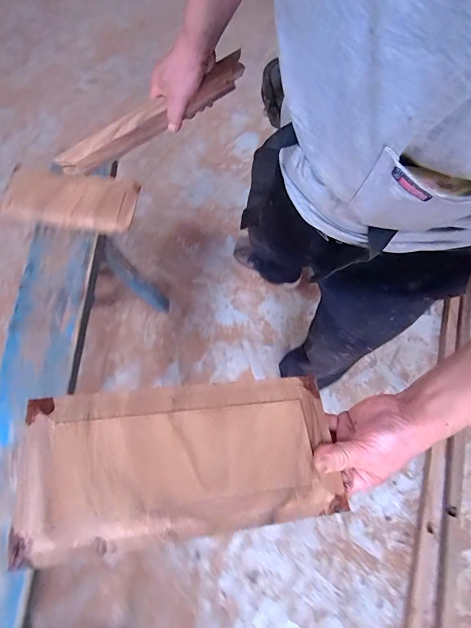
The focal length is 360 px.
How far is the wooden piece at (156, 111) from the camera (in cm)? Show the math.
Opposite edges: (63, 171), (244, 66)
True size ≈ 32.5 cm
Size in pixels = √((244 - 63)² + (171 - 66)²) = 209 px
Depth = focal length · true size / size in pixels = 360 · 32.5 / 209 = 56.0 cm
